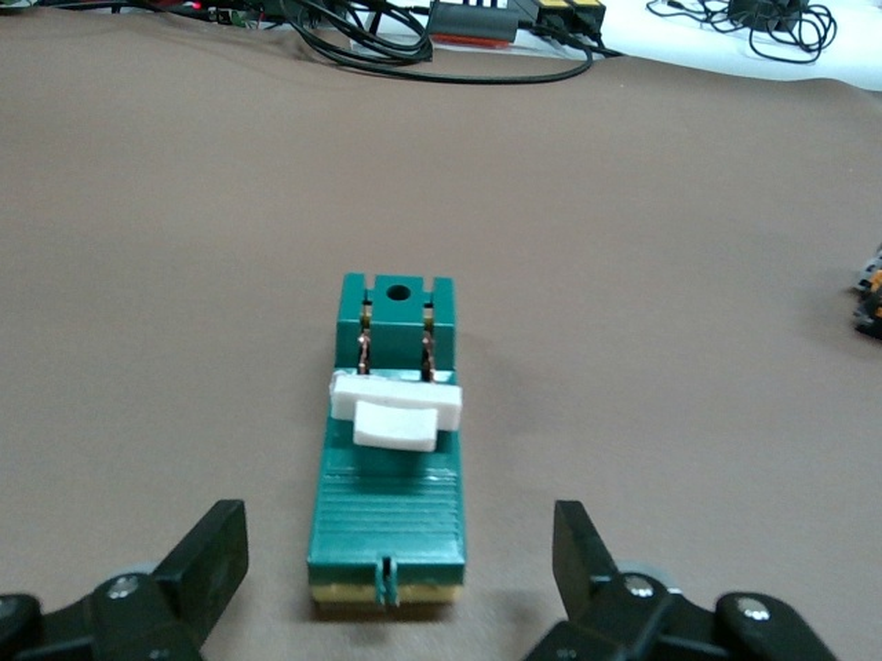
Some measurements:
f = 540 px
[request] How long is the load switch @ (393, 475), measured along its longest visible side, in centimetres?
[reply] 11.1 cm
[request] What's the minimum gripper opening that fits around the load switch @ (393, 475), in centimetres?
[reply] 4.3 cm
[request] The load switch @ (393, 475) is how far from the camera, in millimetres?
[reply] 160 mm
